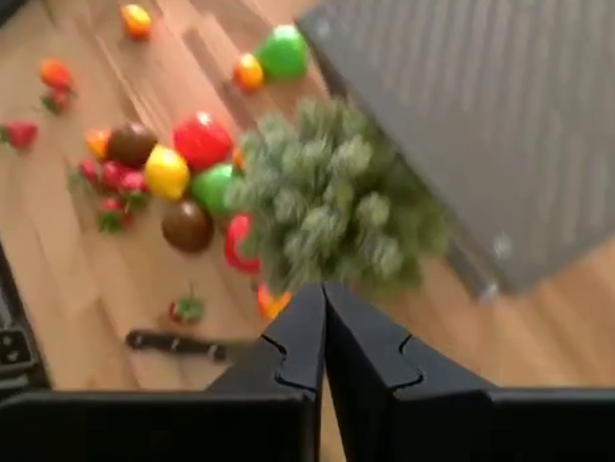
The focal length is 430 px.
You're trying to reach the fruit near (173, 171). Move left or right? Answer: Left.
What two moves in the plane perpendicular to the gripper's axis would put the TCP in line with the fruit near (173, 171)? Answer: Left by 4.8 in, then down by 1.8 in.
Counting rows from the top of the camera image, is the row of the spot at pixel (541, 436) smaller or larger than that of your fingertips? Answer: Larger.
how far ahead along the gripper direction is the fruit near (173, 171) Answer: Approximately 12.3 in.
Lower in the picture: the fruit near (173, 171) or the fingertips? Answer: The fingertips.
